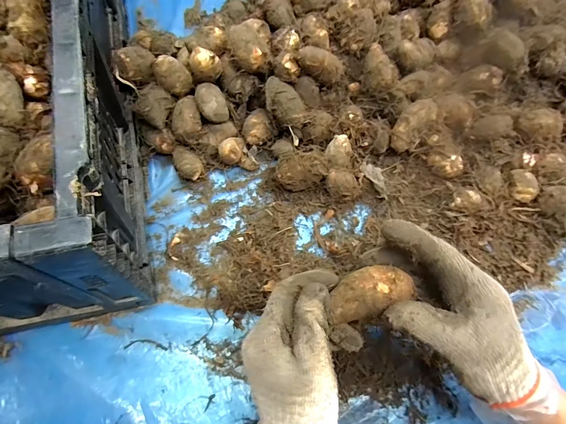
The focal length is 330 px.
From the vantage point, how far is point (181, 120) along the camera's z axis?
14.68 inches

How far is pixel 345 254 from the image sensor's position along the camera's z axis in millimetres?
377

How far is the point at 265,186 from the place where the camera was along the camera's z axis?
39.8 centimetres

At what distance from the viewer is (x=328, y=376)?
0.23 m

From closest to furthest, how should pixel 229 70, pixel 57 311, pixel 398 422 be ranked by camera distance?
1. pixel 57 311
2. pixel 398 422
3. pixel 229 70

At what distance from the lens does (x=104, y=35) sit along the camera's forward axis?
37.4cm

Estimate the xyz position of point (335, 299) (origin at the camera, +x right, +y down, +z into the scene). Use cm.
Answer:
(4.0, 6.7, 25.7)

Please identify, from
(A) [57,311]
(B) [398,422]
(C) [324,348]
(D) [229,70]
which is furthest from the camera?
(D) [229,70]

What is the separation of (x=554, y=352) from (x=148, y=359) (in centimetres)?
42.1

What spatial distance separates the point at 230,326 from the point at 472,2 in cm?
47.8

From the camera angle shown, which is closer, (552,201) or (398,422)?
(398,422)

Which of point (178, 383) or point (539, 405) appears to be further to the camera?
point (178, 383)

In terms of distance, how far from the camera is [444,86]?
441mm

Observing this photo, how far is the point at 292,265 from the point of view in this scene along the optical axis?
1.166 ft

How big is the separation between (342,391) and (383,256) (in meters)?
0.15

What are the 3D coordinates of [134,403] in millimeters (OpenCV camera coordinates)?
(-142, 183, 306)

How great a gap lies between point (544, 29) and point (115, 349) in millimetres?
607

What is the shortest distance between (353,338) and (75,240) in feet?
0.74

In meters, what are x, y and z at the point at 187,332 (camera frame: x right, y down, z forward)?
(-0.100, 0.126, 0.338)

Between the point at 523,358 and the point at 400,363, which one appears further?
the point at 400,363

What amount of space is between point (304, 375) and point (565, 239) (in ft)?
1.20

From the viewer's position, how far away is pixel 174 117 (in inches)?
14.74

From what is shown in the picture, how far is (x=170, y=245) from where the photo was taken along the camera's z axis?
364 millimetres
